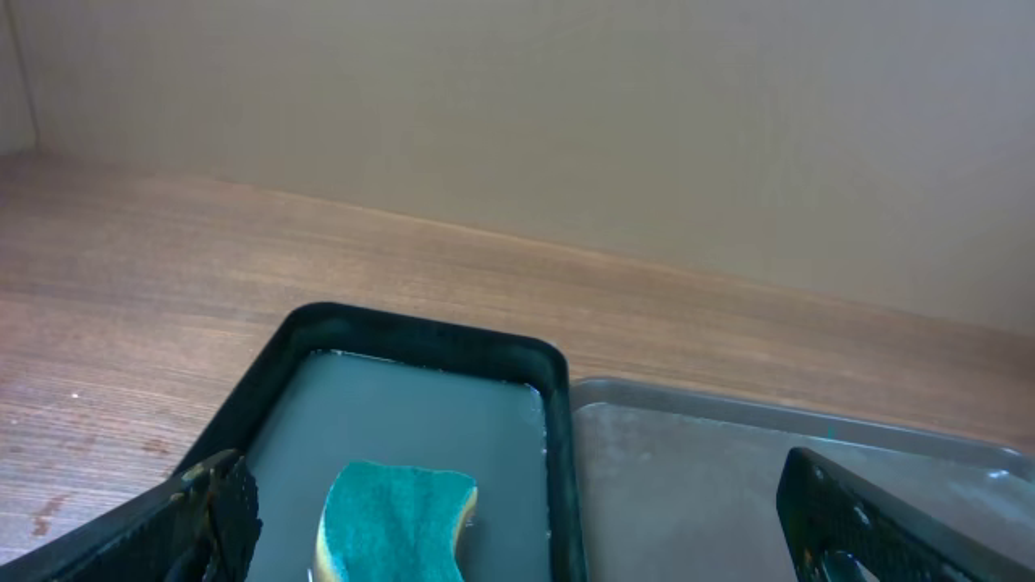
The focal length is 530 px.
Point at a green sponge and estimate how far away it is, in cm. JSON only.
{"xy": [397, 510], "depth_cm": 24.1}
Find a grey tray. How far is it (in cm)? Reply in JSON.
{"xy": [681, 450], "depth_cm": 35.8}
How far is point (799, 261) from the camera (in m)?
0.629
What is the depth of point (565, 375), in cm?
35.4
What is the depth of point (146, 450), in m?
0.278
